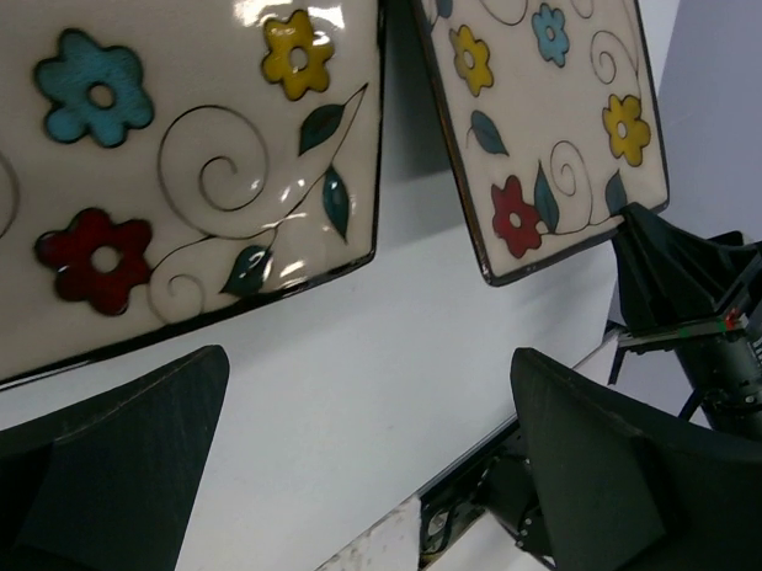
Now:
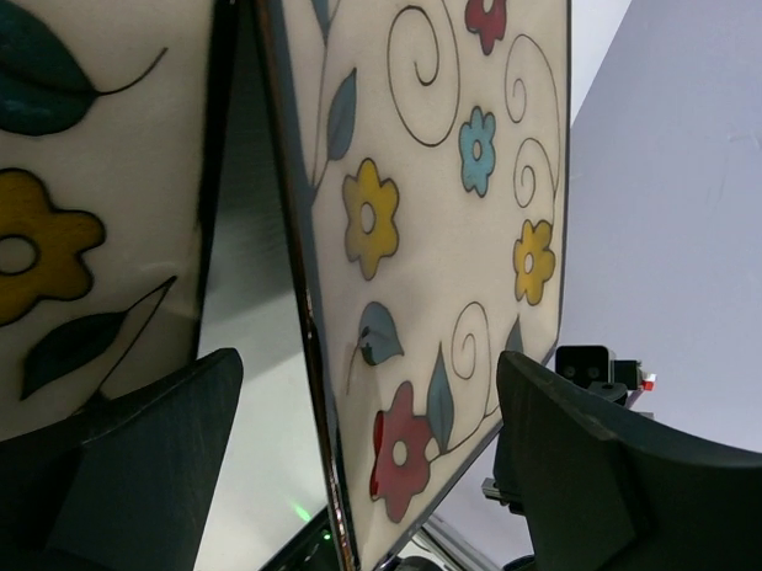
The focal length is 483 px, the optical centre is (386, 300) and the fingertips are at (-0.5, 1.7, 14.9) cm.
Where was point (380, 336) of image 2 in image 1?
[488, 135]
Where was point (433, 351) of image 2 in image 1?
[534, 164]
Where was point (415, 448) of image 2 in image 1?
[527, 222]
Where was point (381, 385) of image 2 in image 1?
[493, 168]
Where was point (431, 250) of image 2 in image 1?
[521, 93]
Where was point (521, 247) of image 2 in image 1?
[610, 115]
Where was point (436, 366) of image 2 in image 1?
[538, 175]
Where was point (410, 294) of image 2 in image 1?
[508, 117]
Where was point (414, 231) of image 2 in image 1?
[505, 77]
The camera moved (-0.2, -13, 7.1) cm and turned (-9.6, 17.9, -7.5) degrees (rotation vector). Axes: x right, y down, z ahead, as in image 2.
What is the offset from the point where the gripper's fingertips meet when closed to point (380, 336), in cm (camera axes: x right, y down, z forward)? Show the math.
In image 1: (488, 135)
Lens distortion: small
With the camera's turn undone = (488, 135) rotated by (9.6, -17.9, 7.5) degrees = (365, 49)
Disparity in y = 49 - 336 = -287 px
Pixels from centre = 49 - 300 = -251 px
Depth = (focal length * move down - pixels from centre * move ahead) / disparity = (483 * (-13) - (-251) * 7.1) / (-287) = (-6279 - (-1782.1)) / (-287) = -4496.9 / (-287) = 15.7 cm
Right of the camera = (x - centre x) * depth / focal length = (380 - 386) * 15.7 / 483 = -0.2 cm
Down from the camera = (y - centre y) * depth / focal length = (336 - 300) * 15.7 / 483 = 1.2 cm
From the fingertips = (right, down, depth) - fingertips = (-0.2, 1.2, 15.7) - (-0.5, 1.7, 14.9) = (0.3, -0.5, 0.8) cm
Between the fingers? maybe
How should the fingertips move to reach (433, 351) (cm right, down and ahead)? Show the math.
In image 1: (534, 164)
Lens distortion: small
With the camera's turn undone = (534, 164) rotated by (9.6, -17.9, 7.5) degrees = (405, 92)
Disparity in y = 92 - 351 = -259 px
Pixels from centre = 92 - 300 = -208 px
Depth = (focal length * move down - pixels from centre * move ahead) / disparity = (483 * (-13) - (-208) * 7.1) / (-259) = (-6279 - (-1476.8)) / (-259) = -4802.2 / (-259) = 18.5 cm
Right of the camera = (x - centre x) * depth / focal length = (433 - 386) * 18.5 / 483 = 1.8 cm
Down from the camera = (y - centre y) * depth / focal length = (351 - 300) * 18.5 / 483 = 2.0 cm
From the fingertips = (right, down, depth) - fingertips = (1.8, 2.0, 18.5) - (-0.5, 1.7, 14.9) = (2.3, 0.3, 3.6) cm
Between the fingers? no
